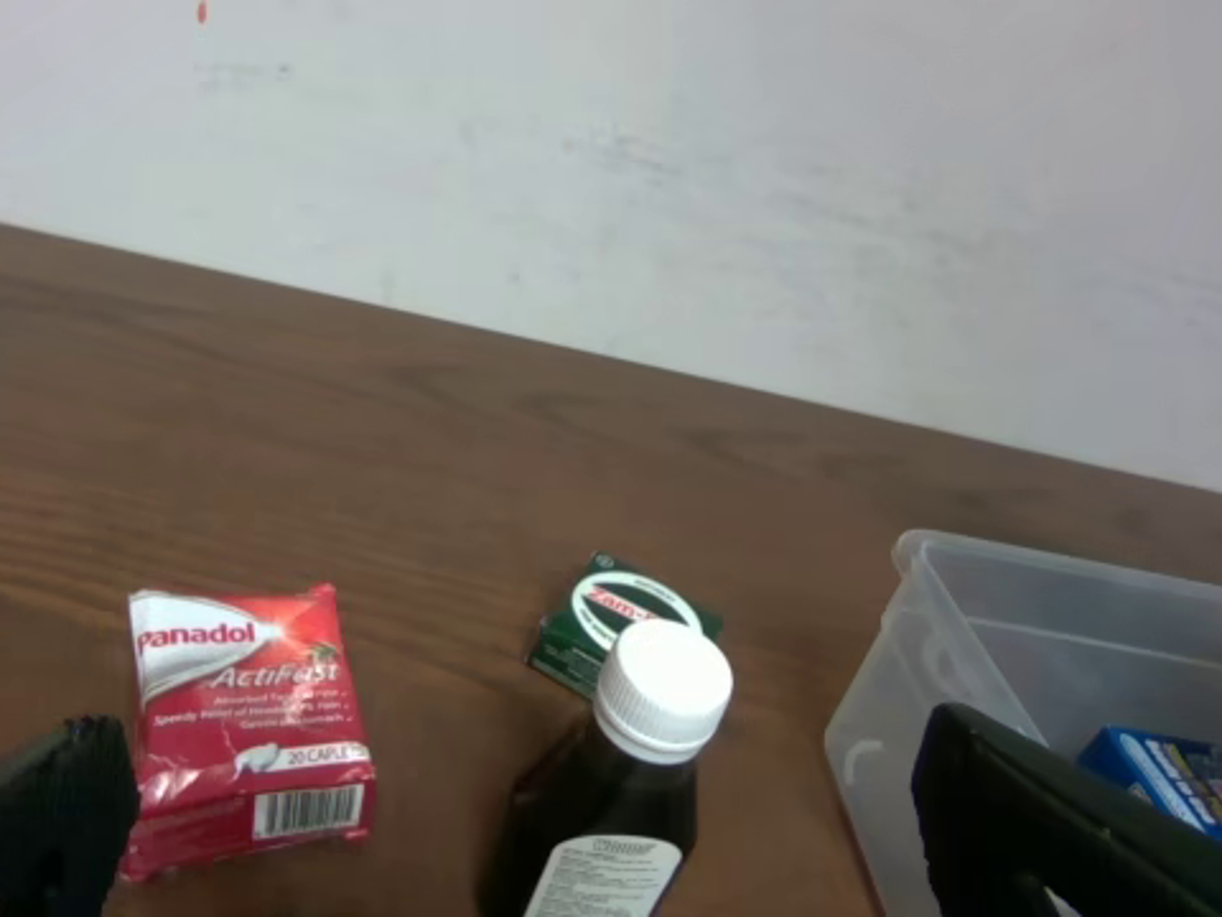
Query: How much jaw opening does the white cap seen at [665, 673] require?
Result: 0.029m
